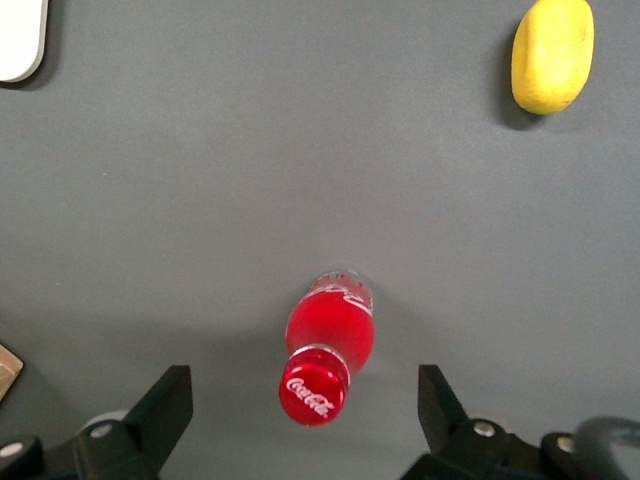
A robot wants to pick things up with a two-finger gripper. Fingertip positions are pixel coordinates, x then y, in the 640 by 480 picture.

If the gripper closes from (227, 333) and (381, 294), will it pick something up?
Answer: No

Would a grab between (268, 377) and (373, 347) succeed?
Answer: Yes

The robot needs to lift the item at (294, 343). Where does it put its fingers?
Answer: [[271, 337], [376, 363]]

